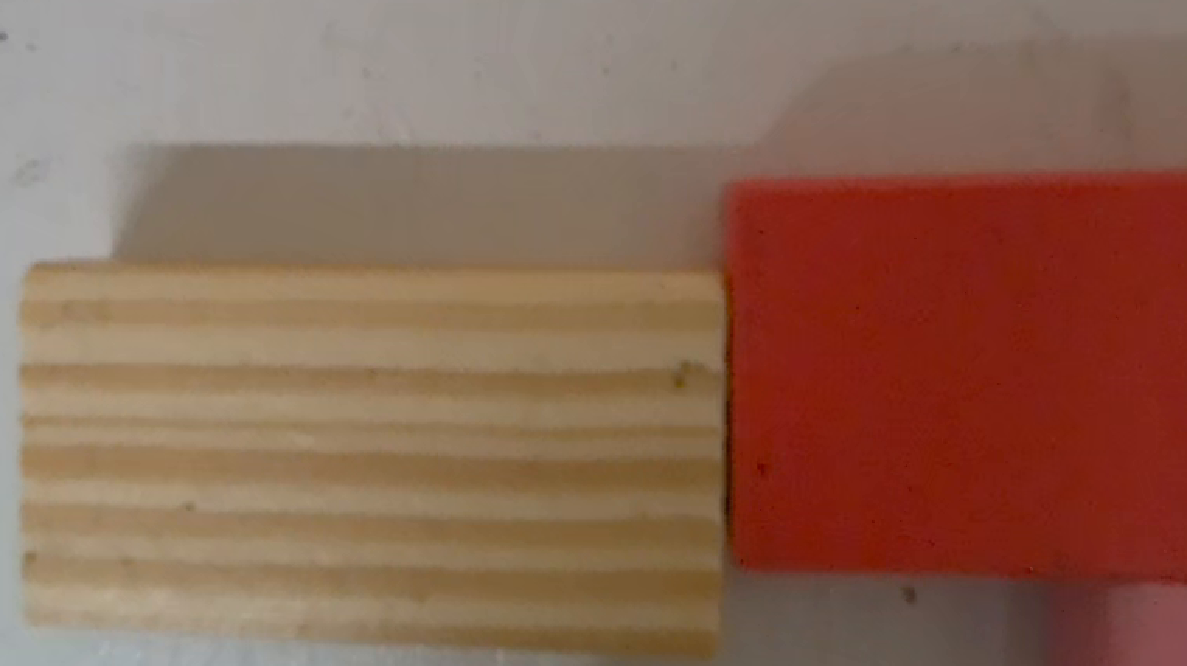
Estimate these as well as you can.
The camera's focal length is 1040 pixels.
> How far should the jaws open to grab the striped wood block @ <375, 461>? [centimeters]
Looks like 3.1 centimeters.
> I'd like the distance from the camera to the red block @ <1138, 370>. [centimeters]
Around 8.6 centimeters.
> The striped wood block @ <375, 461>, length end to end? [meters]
It measures roughly 0.062 meters.
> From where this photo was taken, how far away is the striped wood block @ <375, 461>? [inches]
Estimated at 3.6 inches.
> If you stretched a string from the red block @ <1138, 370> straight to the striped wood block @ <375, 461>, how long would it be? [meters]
Best guess: 0.065 meters.
